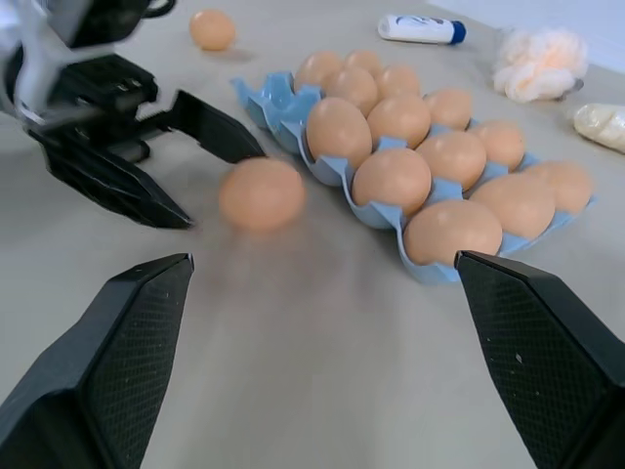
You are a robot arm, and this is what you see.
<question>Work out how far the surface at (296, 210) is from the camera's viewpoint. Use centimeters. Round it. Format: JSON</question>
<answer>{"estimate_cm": 23}</answer>
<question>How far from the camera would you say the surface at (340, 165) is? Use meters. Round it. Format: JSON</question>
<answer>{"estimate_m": 0.24}</answer>
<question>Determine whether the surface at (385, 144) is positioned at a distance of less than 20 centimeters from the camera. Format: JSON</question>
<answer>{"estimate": false}</answer>
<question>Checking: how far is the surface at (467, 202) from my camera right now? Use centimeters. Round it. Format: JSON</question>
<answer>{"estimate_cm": 21}</answer>
